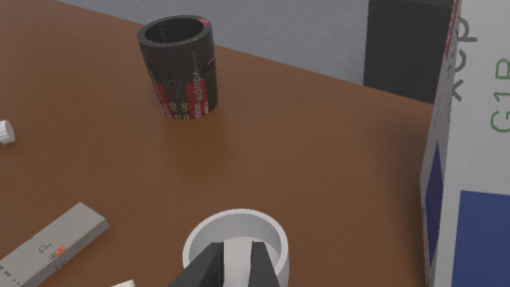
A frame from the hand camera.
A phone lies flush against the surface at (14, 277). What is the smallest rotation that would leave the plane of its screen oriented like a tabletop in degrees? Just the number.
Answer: 0
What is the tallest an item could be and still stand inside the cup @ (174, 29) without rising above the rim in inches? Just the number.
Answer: 1.9
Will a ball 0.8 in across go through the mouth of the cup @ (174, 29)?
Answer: yes
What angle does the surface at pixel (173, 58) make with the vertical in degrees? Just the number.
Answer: 2
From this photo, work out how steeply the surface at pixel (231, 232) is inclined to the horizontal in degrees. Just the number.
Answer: 87
